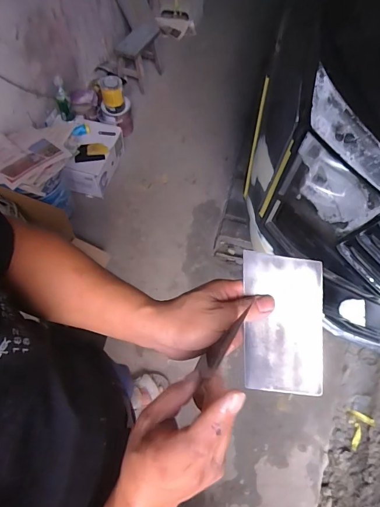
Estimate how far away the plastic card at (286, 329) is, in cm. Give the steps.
Edge pixels: (283, 256), (283, 393)
True size ≈ 13.3 cm
Size in the image = 393 − 256 = 137 px
Focal length ≈ 350 px
Distance from the camera = focal length × true size / size in the image = 350 × 13.3 / 137 = 34.0 cm
